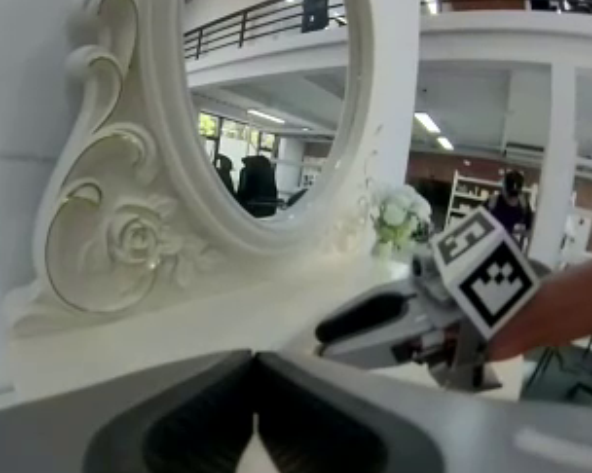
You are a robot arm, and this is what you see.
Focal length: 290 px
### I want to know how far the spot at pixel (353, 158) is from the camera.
approx. 59.6 cm

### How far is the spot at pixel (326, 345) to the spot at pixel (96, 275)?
approx. 23.0 cm

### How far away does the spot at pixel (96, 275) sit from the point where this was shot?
approx. 23.7 cm

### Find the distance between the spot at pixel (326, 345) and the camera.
approx. 28.2 cm

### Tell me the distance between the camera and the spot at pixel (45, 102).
approx. 17.2 cm

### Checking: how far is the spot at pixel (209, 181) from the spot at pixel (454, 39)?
approx. 347.2 cm

